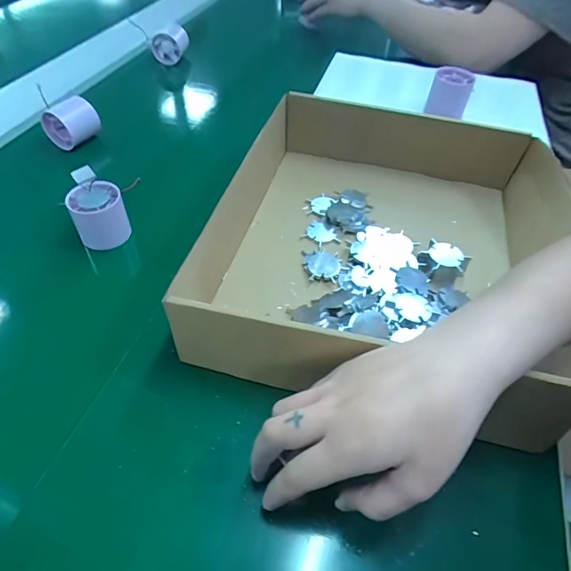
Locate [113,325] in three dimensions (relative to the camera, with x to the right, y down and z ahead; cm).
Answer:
(-32.2, 7.6, 79.8)

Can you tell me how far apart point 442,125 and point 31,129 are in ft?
1.776

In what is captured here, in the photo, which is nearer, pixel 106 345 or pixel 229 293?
pixel 229 293

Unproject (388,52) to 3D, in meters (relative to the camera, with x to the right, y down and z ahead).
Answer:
(0.235, -0.531, 0.975)

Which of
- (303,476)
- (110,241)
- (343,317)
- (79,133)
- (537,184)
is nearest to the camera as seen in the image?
(303,476)

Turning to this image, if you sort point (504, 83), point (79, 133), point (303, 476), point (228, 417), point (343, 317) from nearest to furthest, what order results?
1. point (303, 476)
2. point (228, 417)
3. point (343, 317)
4. point (79, 133)
5. point (504, 83)

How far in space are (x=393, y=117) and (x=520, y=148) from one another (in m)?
0.156

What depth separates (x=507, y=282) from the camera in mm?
296

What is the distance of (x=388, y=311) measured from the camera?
15.07 inches

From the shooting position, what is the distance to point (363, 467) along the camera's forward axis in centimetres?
23.2

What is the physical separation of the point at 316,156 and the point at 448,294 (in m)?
0.267

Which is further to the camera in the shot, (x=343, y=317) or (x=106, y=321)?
(x=106, y=321)

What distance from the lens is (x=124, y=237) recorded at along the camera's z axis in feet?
1.571

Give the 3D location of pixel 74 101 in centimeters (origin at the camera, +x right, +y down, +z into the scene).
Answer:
(-29.0, -25.3, 58.6)

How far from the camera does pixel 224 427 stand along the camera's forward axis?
1.066ft

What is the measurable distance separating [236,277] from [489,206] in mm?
351

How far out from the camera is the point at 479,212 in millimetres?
576

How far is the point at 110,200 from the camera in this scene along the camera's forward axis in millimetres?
449

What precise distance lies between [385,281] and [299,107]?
0.249m

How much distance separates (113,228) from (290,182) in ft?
0.687

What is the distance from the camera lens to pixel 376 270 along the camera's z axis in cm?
42.3

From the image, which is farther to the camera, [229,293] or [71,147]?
[71,147]

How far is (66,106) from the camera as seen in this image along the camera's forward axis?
0.577 metres
